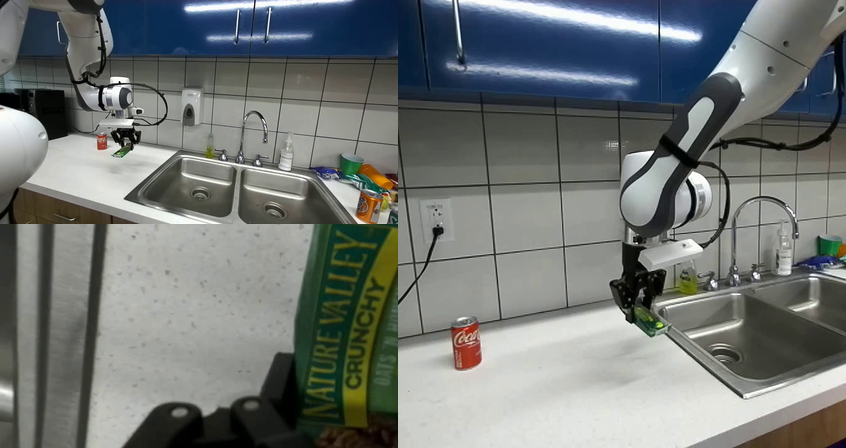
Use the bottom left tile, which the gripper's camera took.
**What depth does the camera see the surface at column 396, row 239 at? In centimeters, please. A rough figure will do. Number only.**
11

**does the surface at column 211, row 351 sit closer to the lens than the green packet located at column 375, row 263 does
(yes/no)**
No.

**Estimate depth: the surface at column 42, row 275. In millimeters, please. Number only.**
285

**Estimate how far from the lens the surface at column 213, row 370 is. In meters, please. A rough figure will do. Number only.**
0.30

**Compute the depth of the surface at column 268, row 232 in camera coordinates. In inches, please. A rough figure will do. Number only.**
10

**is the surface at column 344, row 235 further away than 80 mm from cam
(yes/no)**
Yes.

